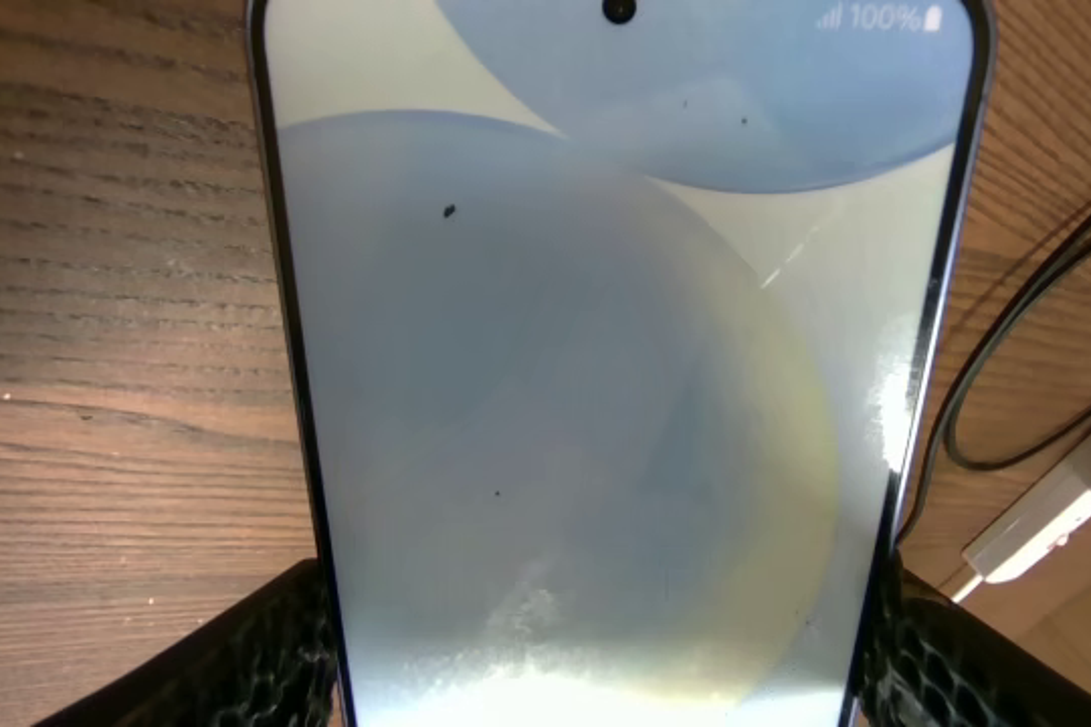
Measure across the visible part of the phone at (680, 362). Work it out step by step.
Physical size ≈ 7.3 cm
Opposite edges: (291, 362), (928, 362)
Size in the image = 928 - 291 = 637 px
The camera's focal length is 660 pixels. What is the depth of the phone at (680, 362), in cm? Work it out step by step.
Distance from the camera = focal length × physical size / size in the image = 660 × 7.3 / 637 = 7.6 cm
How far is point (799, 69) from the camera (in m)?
0.07
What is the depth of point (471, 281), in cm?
7.1
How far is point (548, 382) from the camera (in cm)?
7.6
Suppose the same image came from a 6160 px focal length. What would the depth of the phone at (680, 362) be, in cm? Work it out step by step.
Distance from the camera = focal length × physical size / size in the image = 6160 × 7.3 / 637 = 70.6 cm
